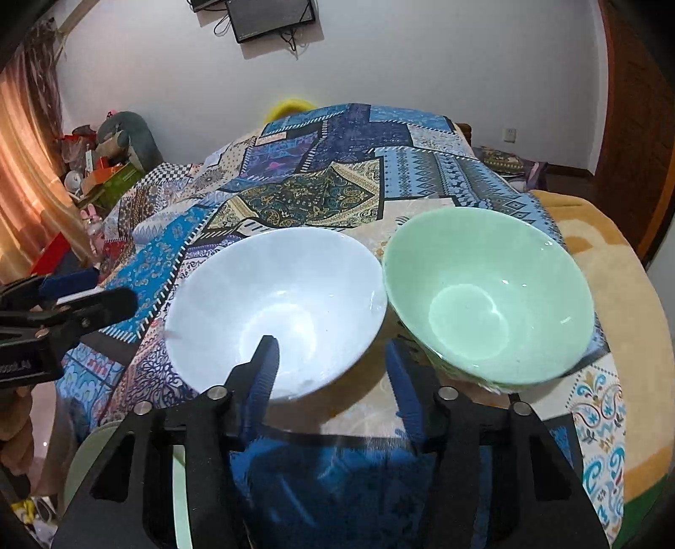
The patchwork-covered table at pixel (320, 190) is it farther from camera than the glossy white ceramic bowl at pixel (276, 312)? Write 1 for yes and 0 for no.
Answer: 1
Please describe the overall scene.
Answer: Two bowls, one white and one light green, sit side by side on a patchwork cloth in a room with pale walls. Black gripper jaws reach in from the bottom, and another black device is held at the left edge. Behind are an orange curtain, a pile of assorted items and a brown door.
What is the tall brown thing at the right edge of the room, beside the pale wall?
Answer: A wooden door
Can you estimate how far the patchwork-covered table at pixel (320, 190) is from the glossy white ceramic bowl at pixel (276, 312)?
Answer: 22.8 centimetres
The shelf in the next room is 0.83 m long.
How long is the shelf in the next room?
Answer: 0.83 m
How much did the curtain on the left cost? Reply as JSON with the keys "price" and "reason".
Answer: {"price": null, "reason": "The photo doesn't show what the curtain cost."}
